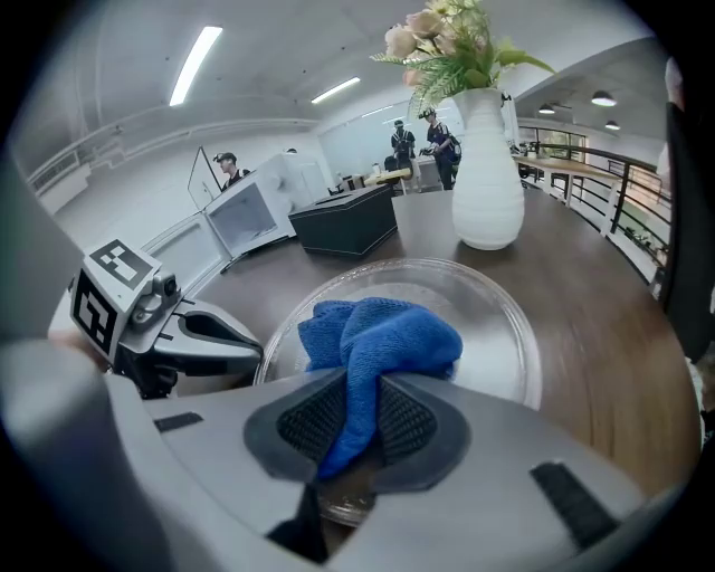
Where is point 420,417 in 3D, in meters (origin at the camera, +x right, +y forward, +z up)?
(0.026, 0.061, -0.058)

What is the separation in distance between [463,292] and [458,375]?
0.277 feet

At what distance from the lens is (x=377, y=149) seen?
346.9cm

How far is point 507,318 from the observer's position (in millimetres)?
116

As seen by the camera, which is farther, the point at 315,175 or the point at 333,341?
the point at 315,175

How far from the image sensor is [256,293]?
319 mm

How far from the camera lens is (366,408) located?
0.092 metres

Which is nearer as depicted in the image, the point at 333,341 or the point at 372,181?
the point at 333,341

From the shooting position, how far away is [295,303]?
9.71 inches

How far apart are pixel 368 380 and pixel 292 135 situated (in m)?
5.422

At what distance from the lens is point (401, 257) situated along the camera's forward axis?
257mm

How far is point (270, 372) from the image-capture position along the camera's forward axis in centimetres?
15.4

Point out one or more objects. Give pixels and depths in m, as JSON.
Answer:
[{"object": "plate", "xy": [509, 336], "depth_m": 0.106}, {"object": "cloth", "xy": [380, 334], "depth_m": 0.102}]

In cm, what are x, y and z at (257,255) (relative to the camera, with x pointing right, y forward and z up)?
(-37.9, 55.4, 10.9)

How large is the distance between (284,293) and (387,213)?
0.241 m

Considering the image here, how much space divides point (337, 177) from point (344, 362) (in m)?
5.323

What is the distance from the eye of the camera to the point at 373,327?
10.9 cm
